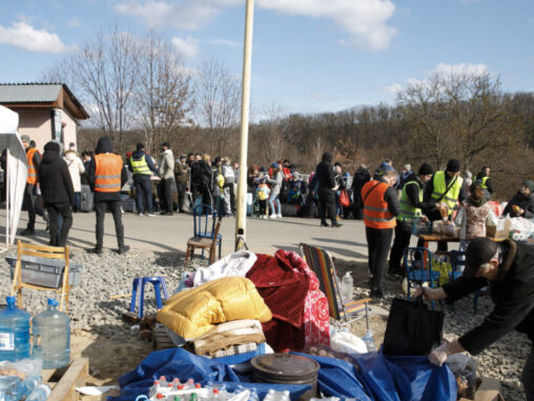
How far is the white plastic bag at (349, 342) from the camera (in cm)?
474.0
